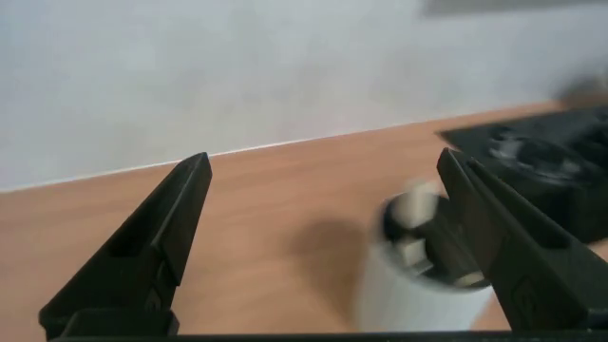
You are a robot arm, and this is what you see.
> camera to the spot at pixel 386,296 distance pls
Round it.
The camera is 13 inches from the spot at pixel 386,296.
> From the camera's viewpoint, is the holder near 417,275 closer in than the spot at pixel 359,123? (Y/N)
Y
> Depth to the spot at pixel 325,29, please. Round it.
Roughly 27 inches.
